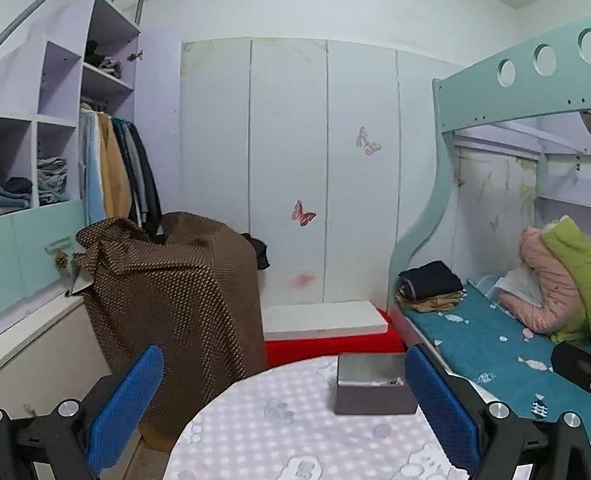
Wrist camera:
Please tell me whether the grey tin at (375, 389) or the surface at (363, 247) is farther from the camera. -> surface at (363, 247)
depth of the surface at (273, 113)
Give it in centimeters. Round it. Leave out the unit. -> 144
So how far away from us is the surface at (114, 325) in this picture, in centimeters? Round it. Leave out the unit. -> 83
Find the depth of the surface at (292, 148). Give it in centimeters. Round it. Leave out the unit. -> 149
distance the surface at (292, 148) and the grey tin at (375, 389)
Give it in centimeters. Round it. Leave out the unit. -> 128
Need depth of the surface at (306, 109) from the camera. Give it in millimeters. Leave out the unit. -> 1453
